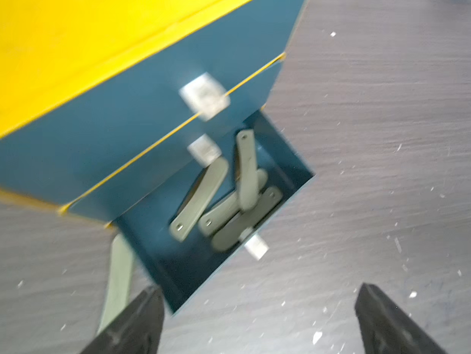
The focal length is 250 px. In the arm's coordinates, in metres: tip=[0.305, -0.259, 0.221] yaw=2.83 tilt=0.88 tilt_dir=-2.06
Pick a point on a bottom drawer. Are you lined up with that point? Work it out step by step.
Bottom drawer: pixel (185, 276)
Where the gripper would land if lowered vertically: (216, 280)
Error right in the image ≈ -0.034 m
Error up in the image ≈ 0.004 m
Image right, in the arm's axes = (cos(yaw), sin(yaw)) = (cos(2.83), sin(2.83)) = (-0.952, 0.307)
Image up, in the arm's axes = (-sin(yaw), cos(yaw)) = (-0.307, -0.952)
Move = error right · image right + error up · image up = -0.034 · (-0.952, 0.307) + 0.004 · (-0.307, -0.952) = (0.031, -0.014) m
New position = tip + move = (0.305, -0.259) + (0.031, -0.014) = (0.336, -0.273) m
Distance to move = √(0.031² + (-0.014)²) = 0.034 m
Lined up (within 0.02 m)? 0.034 ≥ 0.02, so no
